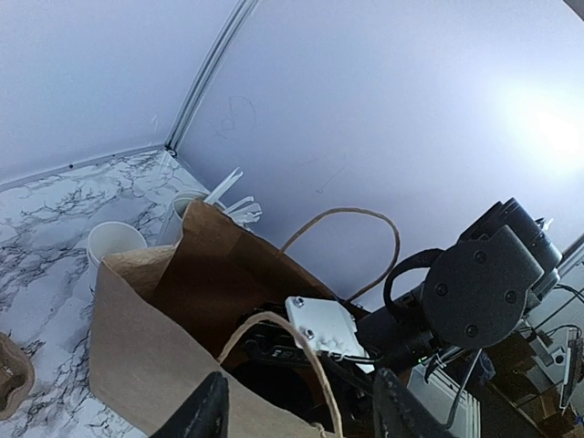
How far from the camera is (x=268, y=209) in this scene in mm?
838

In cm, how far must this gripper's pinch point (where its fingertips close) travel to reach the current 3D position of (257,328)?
7.6

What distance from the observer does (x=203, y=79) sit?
2.501ft

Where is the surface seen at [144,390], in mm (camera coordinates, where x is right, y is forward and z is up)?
(-140, 231, -151)

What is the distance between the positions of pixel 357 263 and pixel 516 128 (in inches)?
20.13

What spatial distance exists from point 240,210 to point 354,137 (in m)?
0.354

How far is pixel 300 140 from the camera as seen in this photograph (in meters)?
0.737

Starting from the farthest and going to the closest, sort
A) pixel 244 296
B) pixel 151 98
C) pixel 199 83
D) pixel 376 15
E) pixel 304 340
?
pixel 199 83 > pixel 151 98 > pixel 376 15 > pixel 244 296 > pixel 304 340

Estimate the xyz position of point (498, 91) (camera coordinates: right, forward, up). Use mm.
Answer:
(427, 518, 283)

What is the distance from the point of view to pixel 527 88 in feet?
1.591

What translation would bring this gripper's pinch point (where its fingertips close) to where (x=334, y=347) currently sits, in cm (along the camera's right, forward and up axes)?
(2.1, 8.1, -2.0)

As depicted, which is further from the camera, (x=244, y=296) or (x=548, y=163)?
(x=548, y=163)

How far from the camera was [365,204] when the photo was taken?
72.6 cm

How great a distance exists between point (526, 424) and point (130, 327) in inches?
157.94

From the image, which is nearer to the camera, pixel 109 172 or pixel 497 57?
pixel 497 57

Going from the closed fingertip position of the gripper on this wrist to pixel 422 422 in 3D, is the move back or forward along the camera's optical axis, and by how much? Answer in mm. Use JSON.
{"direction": "back", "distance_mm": 33}

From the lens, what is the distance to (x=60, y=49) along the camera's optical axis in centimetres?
37.3

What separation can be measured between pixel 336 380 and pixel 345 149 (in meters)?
0.590

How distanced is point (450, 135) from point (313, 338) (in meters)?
0.593

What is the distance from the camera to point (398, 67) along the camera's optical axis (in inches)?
23.24

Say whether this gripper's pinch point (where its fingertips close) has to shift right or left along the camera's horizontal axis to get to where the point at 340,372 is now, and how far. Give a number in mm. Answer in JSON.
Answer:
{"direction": "right", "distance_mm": 25}

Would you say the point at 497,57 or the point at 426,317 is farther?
the point at 497,57

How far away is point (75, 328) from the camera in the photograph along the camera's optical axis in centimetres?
36.4

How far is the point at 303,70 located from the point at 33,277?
0.703 m

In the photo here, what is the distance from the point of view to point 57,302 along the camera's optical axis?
36.9 cm

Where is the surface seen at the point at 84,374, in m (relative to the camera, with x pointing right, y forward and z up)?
(-0.299, 0.326, -0.210)

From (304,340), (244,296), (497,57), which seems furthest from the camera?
(497,57)
